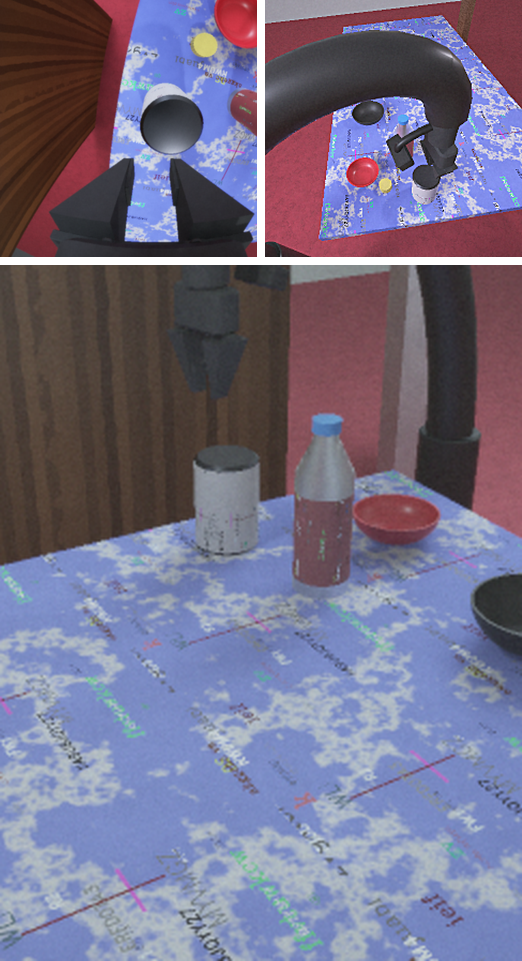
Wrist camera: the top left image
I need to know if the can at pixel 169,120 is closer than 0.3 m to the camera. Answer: Yes
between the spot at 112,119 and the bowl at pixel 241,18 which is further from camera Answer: The spot at 112,119
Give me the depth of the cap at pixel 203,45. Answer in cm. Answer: Roughly 21.3 cm
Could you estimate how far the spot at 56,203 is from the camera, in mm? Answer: Roughly 1767 mm
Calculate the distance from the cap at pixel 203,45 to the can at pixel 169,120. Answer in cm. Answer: Roughly 14.1 cm
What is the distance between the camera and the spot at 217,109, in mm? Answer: Roughly 270 mm
